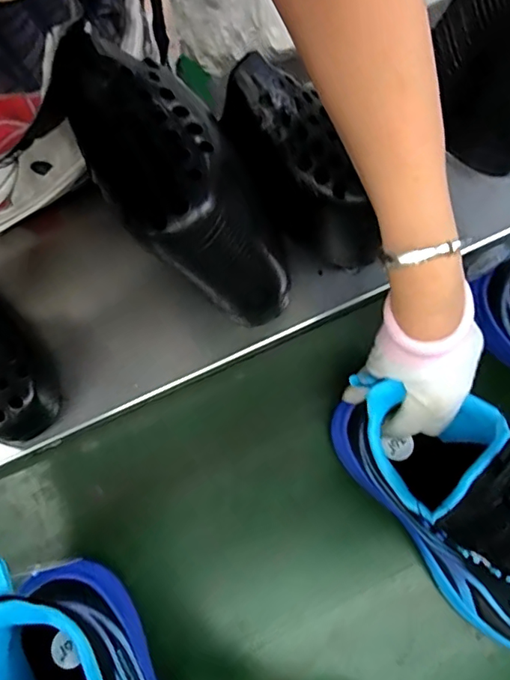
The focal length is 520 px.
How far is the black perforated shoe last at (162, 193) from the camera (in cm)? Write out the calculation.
Opposite edges: (76, 26), (267, 323)
Real size ≈ 23.4 cm
Apparent size = sqrt((267 - 76)^2 + (323 - 26)^2) = 353 px
Distance from the camera = focal length * real size / apparent size = 520 * 23.4 / 353 = 34.5 cm
